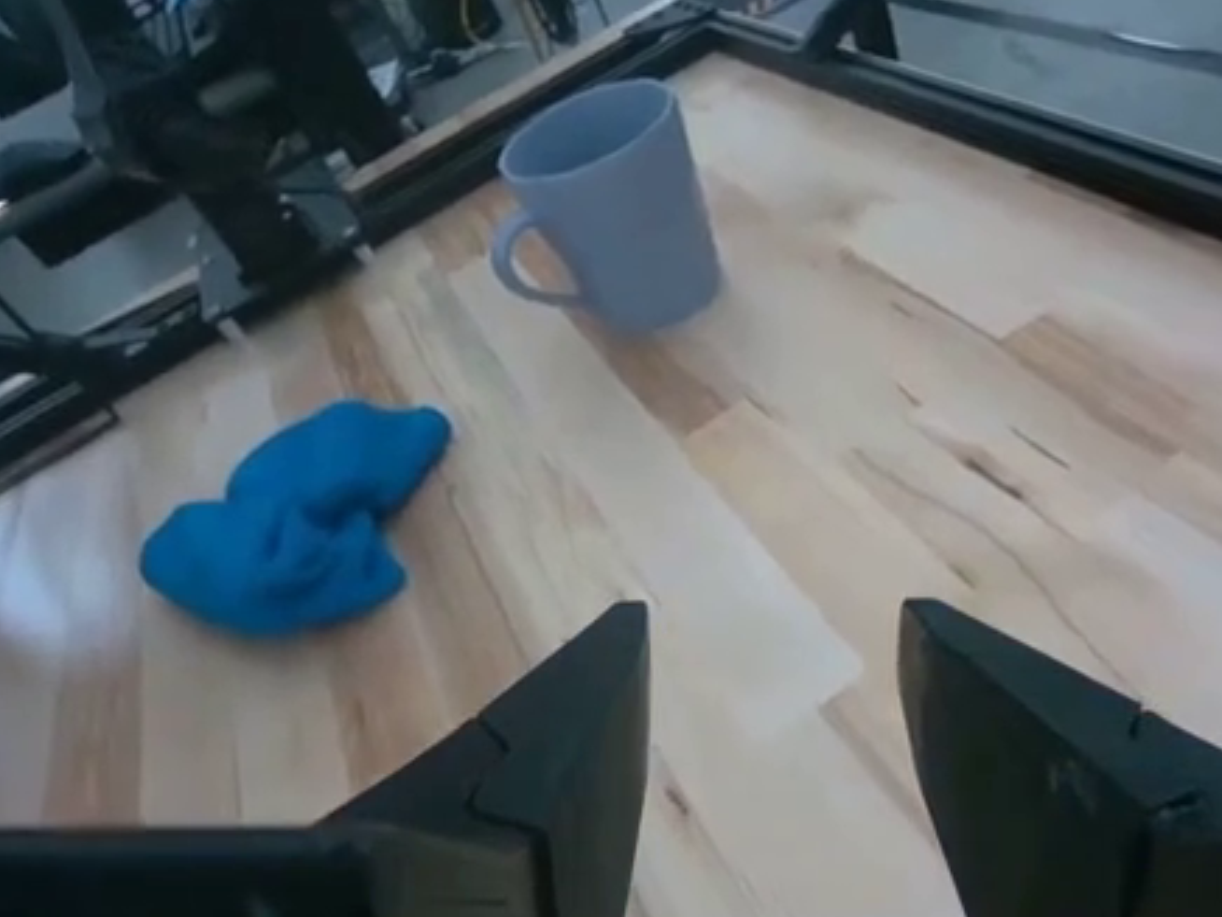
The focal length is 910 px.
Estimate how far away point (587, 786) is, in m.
0.070
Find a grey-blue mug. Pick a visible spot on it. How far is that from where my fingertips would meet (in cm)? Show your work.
Where the fingertips would meet: pixel (774, 630), depth ≈ 10.9 cm
Grey-blue mug: pixel (601, 166), depth ≈ 39.7 cm
Forward = object depth - fingertip depth = 39.7 - 10.9 = 28.8 cm
Right of the fingertips ≈ -4.8 cm
Down from the fingertips ≈ -15.3 cm
Straight-line distance = √(forward² + right² + down²) = √(28.8² + (-4.8)² + (-15.3)²) = 33.0 cm
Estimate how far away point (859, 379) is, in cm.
38.9
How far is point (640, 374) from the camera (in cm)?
44.8
